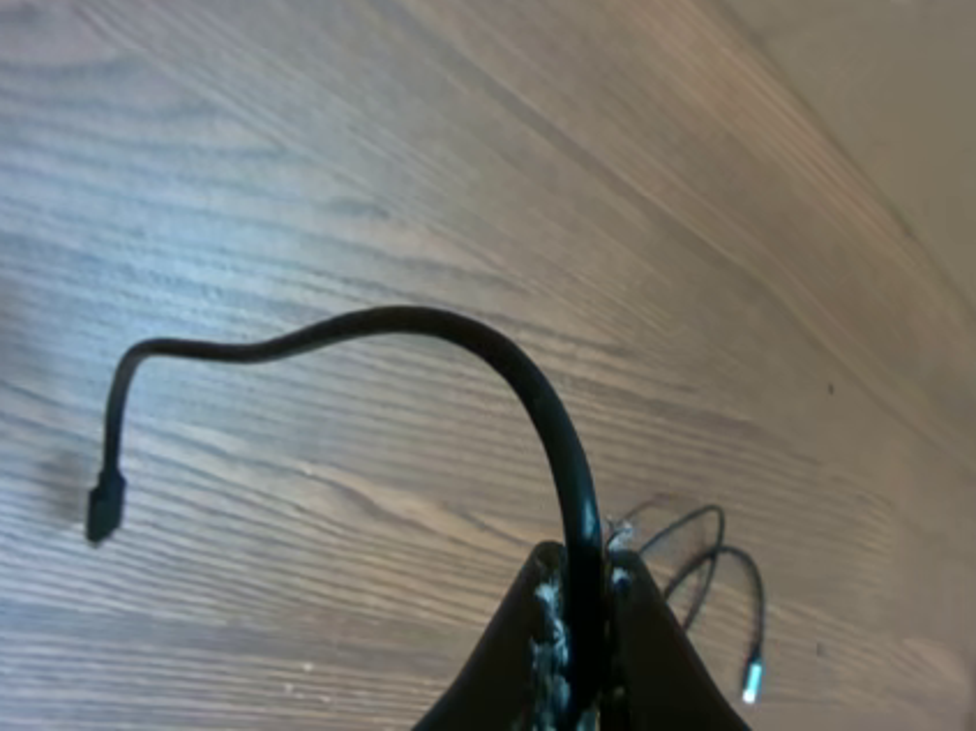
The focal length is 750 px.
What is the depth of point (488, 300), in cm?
39.3
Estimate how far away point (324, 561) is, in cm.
33.5
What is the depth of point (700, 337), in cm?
51.8
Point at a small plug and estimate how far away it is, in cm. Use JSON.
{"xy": [104, 499], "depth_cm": 27.3}
